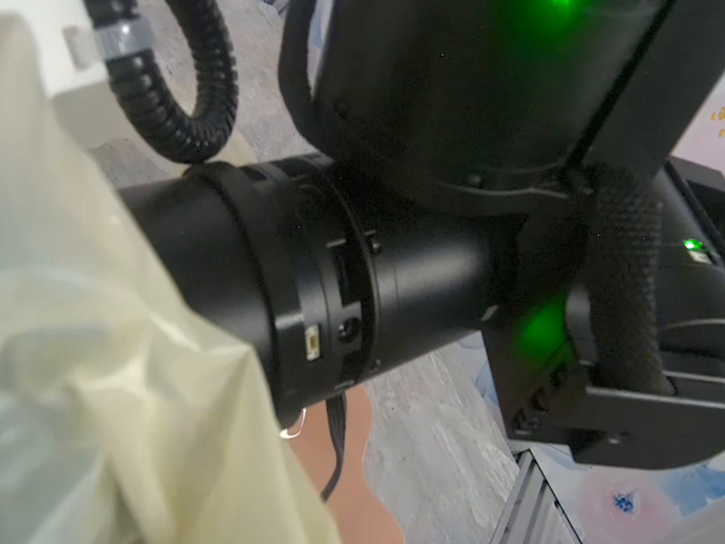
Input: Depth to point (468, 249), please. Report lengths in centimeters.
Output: 13.2 cm
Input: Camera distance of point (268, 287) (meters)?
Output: 0.106 m
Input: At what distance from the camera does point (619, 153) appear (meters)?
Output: 0.110 m
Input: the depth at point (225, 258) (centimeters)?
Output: 10.5 cm
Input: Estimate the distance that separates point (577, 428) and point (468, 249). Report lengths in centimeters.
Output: 5.1 cm
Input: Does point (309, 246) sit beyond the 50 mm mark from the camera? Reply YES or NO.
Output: YES
